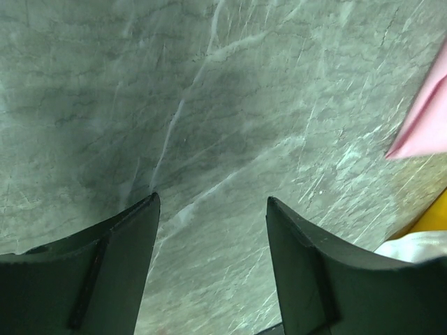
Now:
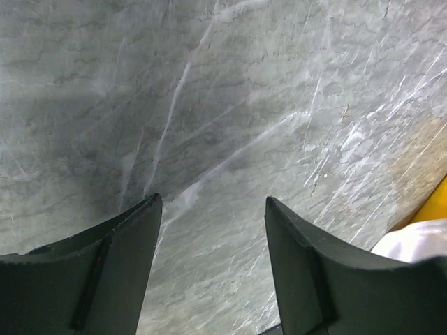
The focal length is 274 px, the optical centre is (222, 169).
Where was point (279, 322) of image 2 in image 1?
[274, 323]
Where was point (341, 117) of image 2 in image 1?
[336, 139]
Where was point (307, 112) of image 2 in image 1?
[301, 136]
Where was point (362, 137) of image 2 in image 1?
[359, 155]
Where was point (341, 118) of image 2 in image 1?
[336, 140]
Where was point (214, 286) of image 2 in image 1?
[210, 293]
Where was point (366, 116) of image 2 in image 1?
[362, 137]
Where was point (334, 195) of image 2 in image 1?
[329, 209]
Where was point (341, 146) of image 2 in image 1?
[336, 165]
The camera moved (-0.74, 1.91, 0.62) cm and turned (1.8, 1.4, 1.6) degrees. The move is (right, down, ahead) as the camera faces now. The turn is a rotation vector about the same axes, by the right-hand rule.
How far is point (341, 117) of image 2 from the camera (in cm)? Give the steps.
In image 1: (336, 139)
Lens distortion: small
Without the rotation = (336, 139) rotated by (-1.8, -1.4, -1.6) degrees = (327, 145)
Disparity in y = 145 - 117 = 28 px
Pixels from centre = 145 - 169 = -24 px
Depth = (focal length * move down - pixels from centre * move ahead) / disparity = (274 * 1.91 - (-24) * 0.62) / 28 = (523.34 - (-14.88)) / 28 = 538.22 / 28 = 19.2 cm
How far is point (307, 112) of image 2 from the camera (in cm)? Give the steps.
In image 1: (301, 136)
Lens distortion: small
Without the rotation = (301, 136) rotated by (-1.8, -1.4, -1.6) degrees = (293, 143)
Disparity in y = 143 - 112 = 31 px
Pixels from centre = 143 - 169 = -26 px
Depth = (focal length * move down - pixels from centre * move ahead) / disparity = (274 * 1.91 - (-26) * 0.62) / 31 = (523.34 - (-16.12)) / 31 = 539.46 / 31 = 17.4 cm
